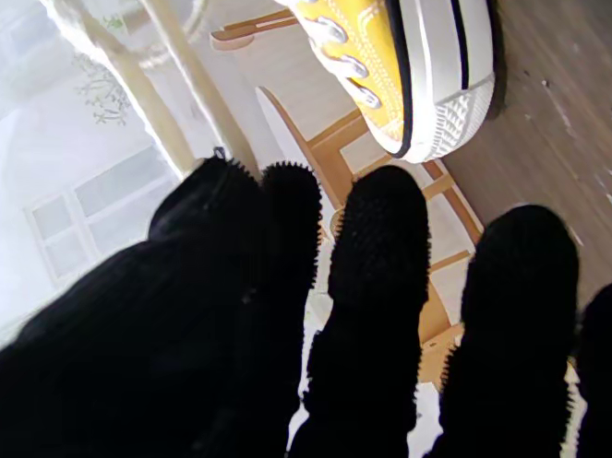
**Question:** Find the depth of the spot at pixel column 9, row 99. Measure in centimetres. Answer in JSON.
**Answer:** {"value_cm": 55.3}

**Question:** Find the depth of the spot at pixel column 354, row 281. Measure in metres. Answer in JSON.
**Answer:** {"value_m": 0.105}

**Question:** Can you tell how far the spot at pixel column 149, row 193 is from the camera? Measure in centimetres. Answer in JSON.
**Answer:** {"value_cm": 49.6}

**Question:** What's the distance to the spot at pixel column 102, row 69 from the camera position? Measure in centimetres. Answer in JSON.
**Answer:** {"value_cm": 53.8}

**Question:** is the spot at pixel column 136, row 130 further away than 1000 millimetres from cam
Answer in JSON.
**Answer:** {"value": false}

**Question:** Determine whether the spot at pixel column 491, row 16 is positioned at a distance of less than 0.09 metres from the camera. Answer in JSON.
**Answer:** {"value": false}

